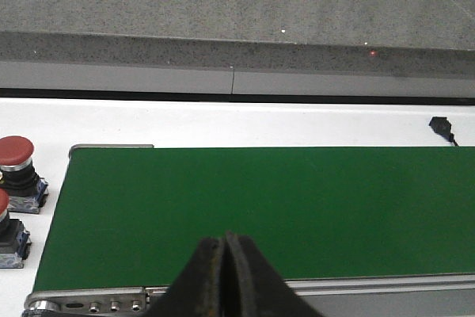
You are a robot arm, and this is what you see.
[request] If the gripper moved sideways into the red button @ [9, 150], which side of the gripper, left or right, would lead into the contact, as the camera sees it?
[reply] left
[request] Which side of the gripper, right or left, faces toward the red button @ [9, 150] in the camera image?
[reply] left
